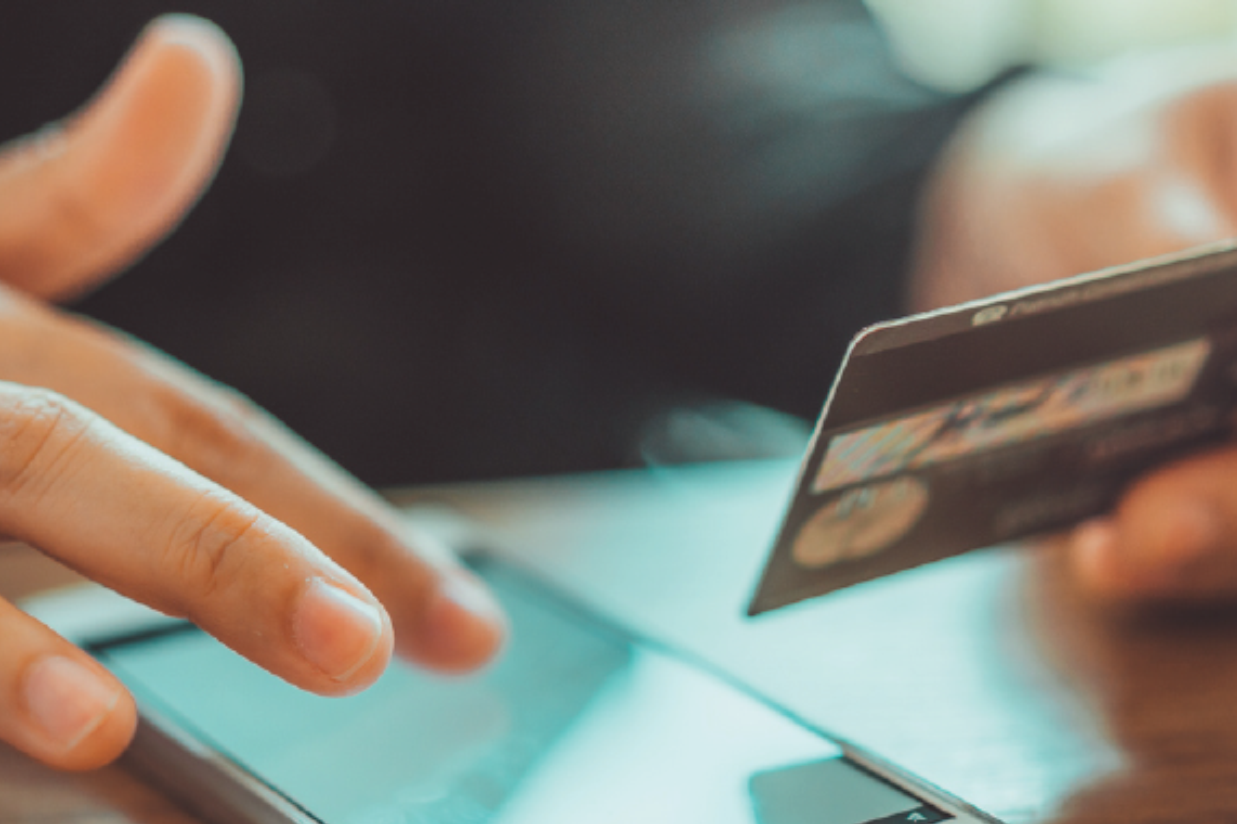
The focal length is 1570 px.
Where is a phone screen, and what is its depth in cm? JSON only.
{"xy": [544, 788], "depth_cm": 17.0}
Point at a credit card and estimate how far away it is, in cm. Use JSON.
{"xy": [1056, 397], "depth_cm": 18.6}
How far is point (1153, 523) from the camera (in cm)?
21.9
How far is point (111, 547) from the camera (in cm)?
16.9
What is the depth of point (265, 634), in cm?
16.2
